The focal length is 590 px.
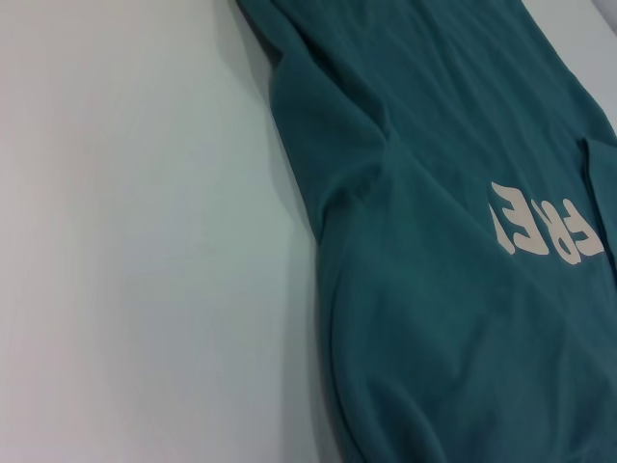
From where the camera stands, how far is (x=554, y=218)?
16.31 inches

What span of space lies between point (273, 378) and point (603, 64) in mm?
728

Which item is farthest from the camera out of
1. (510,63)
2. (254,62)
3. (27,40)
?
(510,63)

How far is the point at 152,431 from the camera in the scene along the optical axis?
178mm

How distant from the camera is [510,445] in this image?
246 mm

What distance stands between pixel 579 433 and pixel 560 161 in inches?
10.30

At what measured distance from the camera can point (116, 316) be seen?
19.1 cm

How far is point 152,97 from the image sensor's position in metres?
0.26

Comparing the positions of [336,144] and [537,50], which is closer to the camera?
[336,144]

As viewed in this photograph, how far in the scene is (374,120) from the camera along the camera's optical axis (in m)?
0.29

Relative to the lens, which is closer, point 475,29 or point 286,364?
point 286,364

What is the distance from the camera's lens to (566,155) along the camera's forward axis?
1.601 feet

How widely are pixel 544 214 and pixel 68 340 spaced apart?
33.2 centimetres

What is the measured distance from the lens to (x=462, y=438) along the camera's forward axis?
9.18 inches

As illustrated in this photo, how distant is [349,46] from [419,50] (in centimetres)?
9.1

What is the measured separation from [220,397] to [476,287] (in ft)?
0.49

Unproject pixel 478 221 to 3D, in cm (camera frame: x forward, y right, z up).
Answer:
(34.8, 10.4, 0.8)

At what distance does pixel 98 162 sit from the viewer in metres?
0.22

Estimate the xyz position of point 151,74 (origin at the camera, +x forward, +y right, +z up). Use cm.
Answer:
(26.2, -6.7, 7.1)

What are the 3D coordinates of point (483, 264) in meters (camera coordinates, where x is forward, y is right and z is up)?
(0.298, 0.091, -0.015)

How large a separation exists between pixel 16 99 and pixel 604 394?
29.6cm

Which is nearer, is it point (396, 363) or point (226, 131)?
point (396, 363)

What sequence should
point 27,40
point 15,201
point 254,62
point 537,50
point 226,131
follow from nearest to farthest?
point 15,201 < point 27,40 < point 226,131 < point 254,62 < point 537,50
